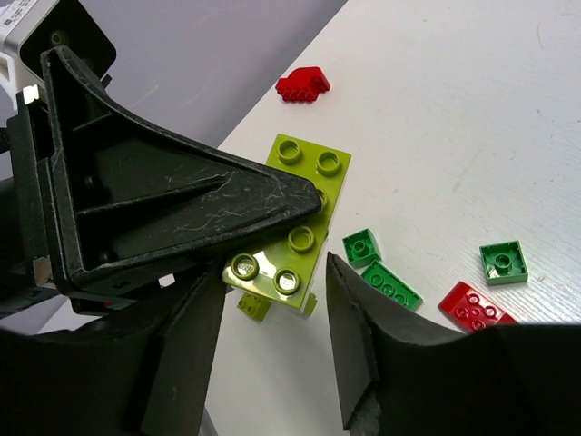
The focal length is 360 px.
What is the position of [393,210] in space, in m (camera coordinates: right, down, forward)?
(0.117, -0.015, 0.407)

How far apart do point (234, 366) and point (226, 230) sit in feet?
1.165

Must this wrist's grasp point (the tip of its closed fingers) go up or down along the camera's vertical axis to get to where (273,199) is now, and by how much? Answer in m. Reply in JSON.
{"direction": "up", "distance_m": 0.025}

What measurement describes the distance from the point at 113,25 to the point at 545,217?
1.857 ft

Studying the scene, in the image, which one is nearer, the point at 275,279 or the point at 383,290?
the point at 275,279

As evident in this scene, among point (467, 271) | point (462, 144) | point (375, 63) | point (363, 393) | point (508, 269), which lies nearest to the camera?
point (363, 393)

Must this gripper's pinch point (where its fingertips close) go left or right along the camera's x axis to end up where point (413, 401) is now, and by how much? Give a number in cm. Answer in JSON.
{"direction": "right", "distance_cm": 2.6}

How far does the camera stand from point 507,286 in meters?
0.319

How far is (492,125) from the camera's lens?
0.386 meters

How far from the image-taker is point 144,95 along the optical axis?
550 millimetres

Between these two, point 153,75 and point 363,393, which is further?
point 153,75

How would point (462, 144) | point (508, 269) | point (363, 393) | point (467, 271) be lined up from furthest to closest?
point (462, 144) > point (467, 271) > point (508, 269) > point (363, 393)

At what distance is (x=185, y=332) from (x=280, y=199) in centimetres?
5.5

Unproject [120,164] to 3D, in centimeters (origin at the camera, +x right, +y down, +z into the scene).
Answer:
(-6.5, -2.2, 13.4)

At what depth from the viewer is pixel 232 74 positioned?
24.08 inches

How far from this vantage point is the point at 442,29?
18.72 inches

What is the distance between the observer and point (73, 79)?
0.142 metres

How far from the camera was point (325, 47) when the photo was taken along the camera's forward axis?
587 mm

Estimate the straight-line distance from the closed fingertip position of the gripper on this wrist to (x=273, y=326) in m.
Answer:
0.296

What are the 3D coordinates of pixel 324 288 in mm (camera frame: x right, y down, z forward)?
(39, 75, 411)

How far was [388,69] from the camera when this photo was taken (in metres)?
0.497

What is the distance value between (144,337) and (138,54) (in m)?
0.557

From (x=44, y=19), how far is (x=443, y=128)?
387 millimetres

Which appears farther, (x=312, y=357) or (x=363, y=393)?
(x=312, y=357)

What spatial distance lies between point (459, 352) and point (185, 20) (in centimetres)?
60.4

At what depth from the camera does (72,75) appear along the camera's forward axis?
142 millimetres

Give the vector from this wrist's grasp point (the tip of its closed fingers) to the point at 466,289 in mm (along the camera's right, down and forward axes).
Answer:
(164, 43, 170)
